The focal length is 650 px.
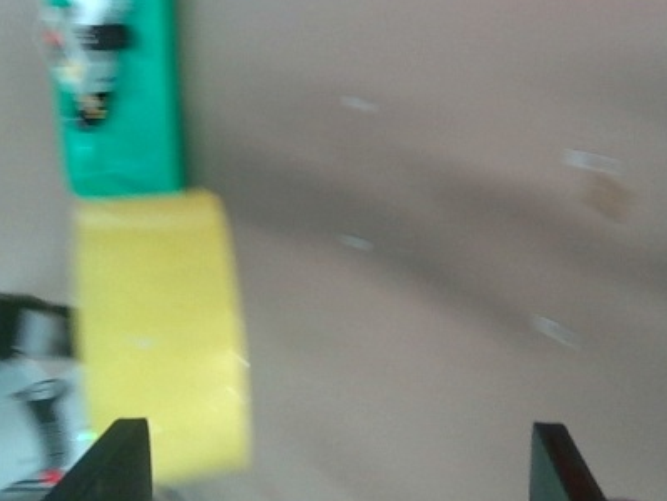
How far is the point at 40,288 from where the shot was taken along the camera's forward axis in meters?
1.263

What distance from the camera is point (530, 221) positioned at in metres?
0.459

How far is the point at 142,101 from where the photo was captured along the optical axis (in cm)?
79.8

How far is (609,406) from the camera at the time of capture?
0.455m

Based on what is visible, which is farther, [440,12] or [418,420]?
[418,420]

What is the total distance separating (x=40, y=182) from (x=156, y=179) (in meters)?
0.411

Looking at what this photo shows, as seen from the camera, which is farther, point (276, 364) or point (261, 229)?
point (276, 364)

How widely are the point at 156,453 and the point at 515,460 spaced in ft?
1.019

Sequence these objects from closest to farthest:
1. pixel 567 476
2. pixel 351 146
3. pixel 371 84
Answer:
pixel 567 476 → pixel 371 84 → pixel 351 146

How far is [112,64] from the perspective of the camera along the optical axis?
31.26 inches

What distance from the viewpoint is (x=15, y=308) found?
45.8cm

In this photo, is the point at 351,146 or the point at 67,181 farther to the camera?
the point at 67,181

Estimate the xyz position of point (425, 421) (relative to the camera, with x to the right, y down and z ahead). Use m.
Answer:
(0.085, 0.156, 0.600)

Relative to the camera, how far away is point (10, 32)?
1.060 m

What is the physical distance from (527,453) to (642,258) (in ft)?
0.661

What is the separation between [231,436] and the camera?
0.364 m

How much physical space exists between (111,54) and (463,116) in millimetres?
493

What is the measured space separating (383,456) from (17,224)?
925 millimetres

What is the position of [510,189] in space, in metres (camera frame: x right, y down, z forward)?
(0.130, -0.045, 0.465)

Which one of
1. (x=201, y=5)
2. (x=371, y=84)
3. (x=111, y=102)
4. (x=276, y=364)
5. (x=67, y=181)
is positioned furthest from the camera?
(x=67, y=181)

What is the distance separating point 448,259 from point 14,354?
0.322 metres

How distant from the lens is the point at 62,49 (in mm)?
810

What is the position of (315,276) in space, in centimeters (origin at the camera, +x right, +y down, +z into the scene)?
(-1.7, 2.5, 65.7)
